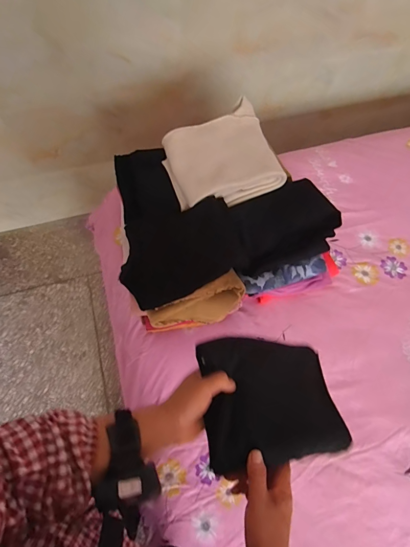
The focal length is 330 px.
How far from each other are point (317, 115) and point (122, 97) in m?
0.78

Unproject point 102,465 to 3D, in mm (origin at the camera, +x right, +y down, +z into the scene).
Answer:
(-114, 213, 370)

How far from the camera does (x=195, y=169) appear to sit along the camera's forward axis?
73.2 cm

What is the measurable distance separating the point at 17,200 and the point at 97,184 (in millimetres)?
316

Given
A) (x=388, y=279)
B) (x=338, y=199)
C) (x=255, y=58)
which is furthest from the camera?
(x=255, y=58)

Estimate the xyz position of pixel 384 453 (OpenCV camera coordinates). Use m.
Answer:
(0.384, 0.385, 0.711)

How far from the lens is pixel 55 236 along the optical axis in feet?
4.79

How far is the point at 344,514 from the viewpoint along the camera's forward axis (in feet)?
2.22

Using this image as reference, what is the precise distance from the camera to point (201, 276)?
2.409 ft

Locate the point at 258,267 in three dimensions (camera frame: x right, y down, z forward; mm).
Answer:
(124, -15, 766)

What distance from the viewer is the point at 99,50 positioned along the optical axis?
3.081ft

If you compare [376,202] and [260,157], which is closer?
[260,157]

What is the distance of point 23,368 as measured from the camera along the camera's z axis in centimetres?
124.7

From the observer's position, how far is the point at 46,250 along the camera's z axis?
1.44 metres

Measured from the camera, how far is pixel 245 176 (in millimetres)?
755

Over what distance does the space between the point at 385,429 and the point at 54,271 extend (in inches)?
50.30

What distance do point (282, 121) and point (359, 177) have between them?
0.48m

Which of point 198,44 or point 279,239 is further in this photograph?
point 198,44

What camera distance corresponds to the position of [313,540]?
0.66 meters

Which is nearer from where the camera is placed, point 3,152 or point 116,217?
point 116,217

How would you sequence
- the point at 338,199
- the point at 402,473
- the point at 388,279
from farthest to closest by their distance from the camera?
the point at 338,199, the point at 388,279, the point at 402,473

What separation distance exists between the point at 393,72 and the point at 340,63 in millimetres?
249

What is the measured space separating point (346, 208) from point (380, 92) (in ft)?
2.34
